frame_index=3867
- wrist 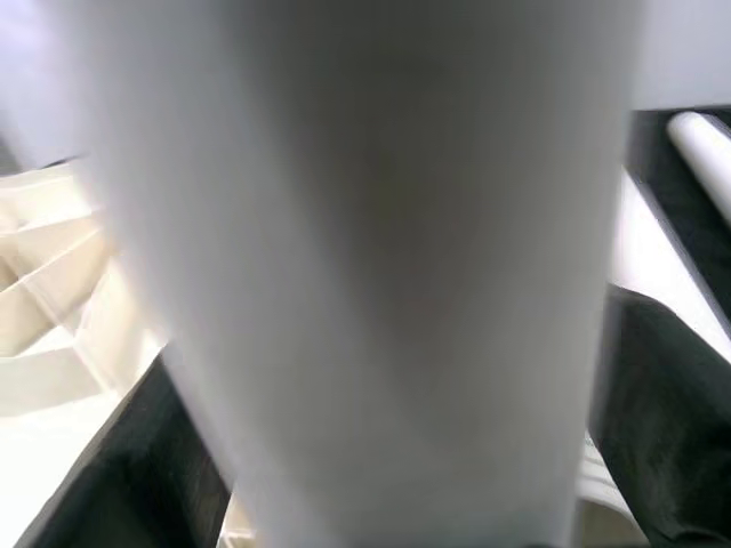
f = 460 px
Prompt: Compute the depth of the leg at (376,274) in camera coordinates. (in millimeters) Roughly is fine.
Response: 44 millimeters

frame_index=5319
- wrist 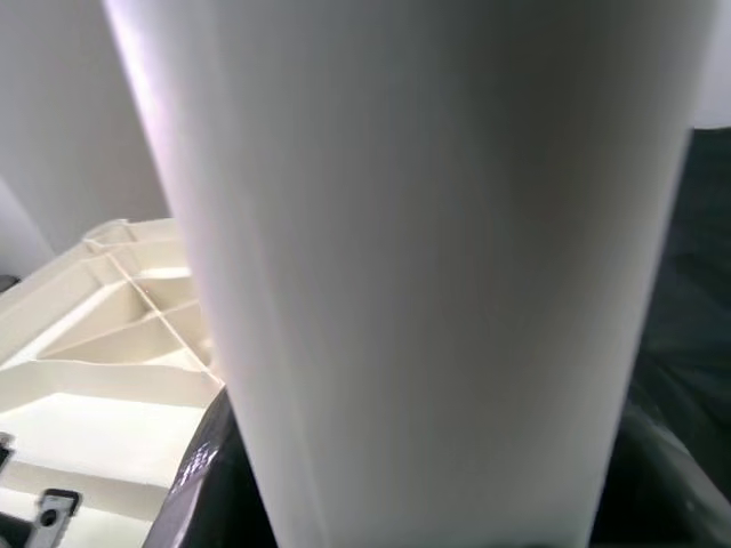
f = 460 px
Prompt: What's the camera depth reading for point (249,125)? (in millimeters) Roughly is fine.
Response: 39 millimeters

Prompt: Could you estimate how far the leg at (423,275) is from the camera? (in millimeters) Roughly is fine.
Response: 42 millimeters

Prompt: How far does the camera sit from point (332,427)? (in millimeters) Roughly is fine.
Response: 51 millimeters

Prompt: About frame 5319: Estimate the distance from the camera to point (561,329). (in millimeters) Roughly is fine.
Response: 47 millimeters

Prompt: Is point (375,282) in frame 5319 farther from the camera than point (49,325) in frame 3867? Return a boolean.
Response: False

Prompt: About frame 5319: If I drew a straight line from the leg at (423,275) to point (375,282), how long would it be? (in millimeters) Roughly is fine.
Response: 4 millimeters

